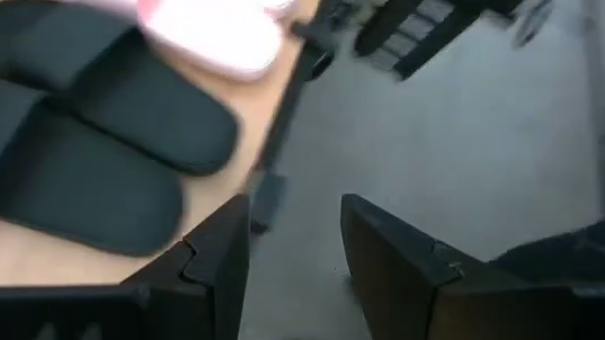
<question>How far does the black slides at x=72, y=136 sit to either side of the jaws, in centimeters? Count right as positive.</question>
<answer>-16.1</answer>
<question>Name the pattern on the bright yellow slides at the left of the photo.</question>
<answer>The slides at the left are not yellow but plain and dark, with no visible pattern.</answer>
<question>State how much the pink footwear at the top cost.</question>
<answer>The photo can't show what the pink footwear cost.</answer>
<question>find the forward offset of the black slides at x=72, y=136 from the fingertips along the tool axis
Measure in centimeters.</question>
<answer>17.0</answer>
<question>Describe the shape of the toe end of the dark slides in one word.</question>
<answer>Rounded</answer>
